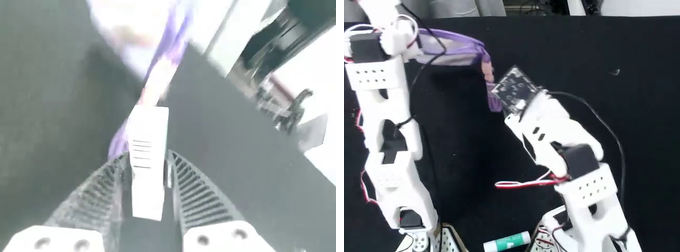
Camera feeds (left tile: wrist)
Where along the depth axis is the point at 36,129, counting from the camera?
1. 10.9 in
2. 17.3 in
1. 10.9 in
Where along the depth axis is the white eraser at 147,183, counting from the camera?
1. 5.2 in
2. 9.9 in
1. 5.2 in
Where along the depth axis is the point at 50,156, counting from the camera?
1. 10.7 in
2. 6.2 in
1. 10.7 in
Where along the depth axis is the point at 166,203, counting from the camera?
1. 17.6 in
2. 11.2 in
2. 11.2 in
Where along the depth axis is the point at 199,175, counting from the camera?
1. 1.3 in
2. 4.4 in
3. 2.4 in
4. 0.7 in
2. 4.4 in
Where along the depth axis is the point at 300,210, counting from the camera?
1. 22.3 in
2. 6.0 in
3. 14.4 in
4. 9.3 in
3. 14.4 in
